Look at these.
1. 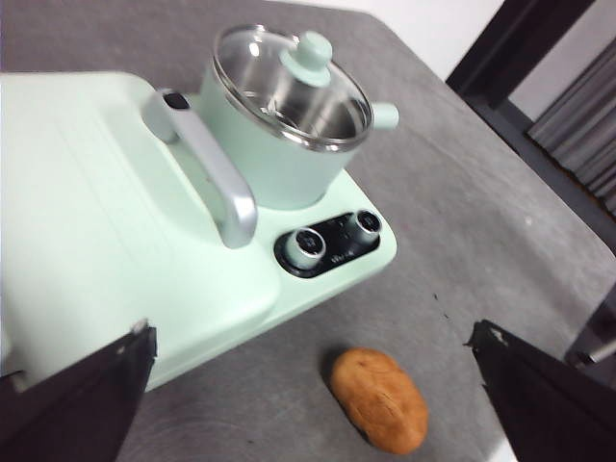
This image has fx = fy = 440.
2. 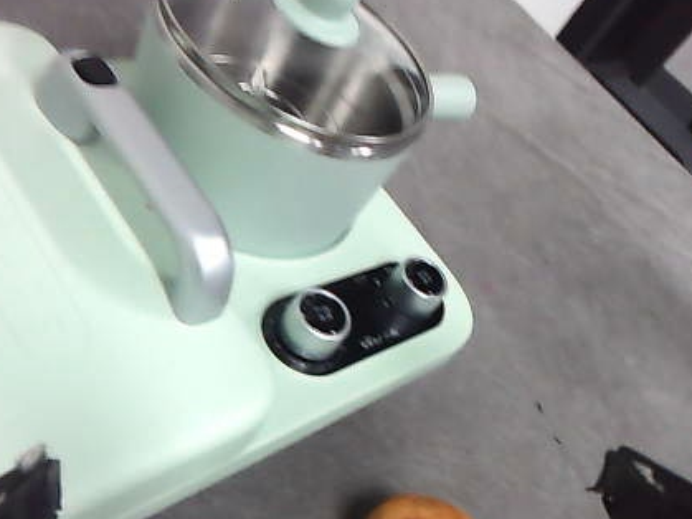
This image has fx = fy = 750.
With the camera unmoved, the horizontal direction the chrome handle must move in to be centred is right.
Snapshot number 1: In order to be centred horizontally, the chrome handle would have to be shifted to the right.
